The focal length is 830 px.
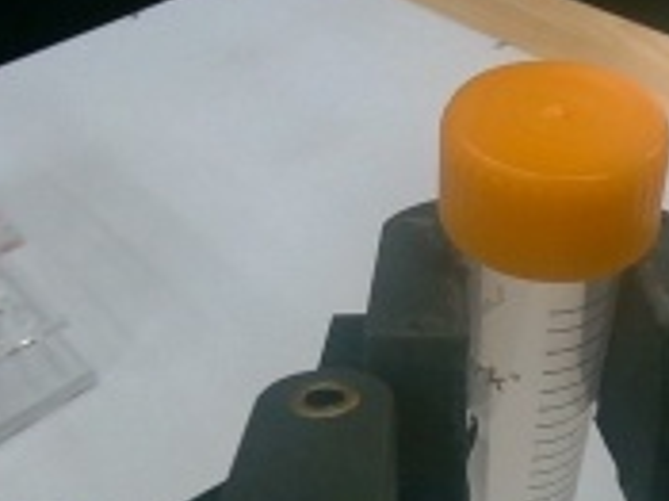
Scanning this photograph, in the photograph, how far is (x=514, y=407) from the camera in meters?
0.081

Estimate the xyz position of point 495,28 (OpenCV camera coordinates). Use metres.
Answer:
(0.103, -0.141, 0.524)

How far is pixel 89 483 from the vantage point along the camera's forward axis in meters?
0.286

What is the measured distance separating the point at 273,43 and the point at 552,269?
1.485 ft

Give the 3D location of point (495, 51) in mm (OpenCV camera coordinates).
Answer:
(91, -112, 466)

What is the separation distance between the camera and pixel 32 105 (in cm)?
47.8

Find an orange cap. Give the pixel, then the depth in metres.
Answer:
[552,181], 0.061 metres

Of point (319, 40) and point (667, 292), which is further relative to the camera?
point (319, 40)

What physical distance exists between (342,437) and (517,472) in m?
0.034

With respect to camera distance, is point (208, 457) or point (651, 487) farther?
point (208, 457)

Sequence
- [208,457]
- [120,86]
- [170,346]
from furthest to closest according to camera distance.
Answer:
[120,86] > [170,346] > [208,457]

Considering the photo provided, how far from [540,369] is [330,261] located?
0.275 meters

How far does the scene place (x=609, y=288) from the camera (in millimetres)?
73

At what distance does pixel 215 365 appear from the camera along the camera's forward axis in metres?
0.317

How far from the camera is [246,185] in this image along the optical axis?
40.0 centimetres

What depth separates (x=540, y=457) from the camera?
0.087 m

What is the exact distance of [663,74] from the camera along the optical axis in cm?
46.3

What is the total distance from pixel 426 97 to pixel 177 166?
130 mm
